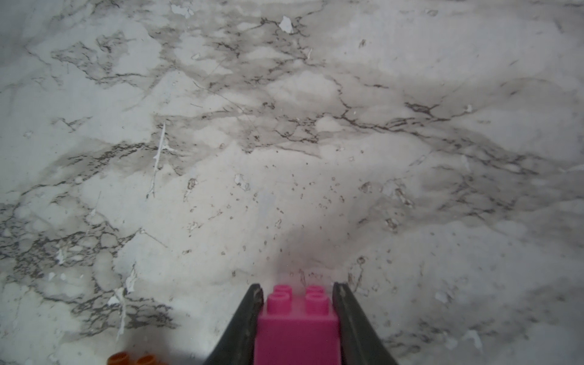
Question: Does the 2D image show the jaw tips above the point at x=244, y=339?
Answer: Yes.

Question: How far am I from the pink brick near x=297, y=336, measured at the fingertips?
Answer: Around 1.7 centimetres.

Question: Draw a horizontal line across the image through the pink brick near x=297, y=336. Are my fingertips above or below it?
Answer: Above.

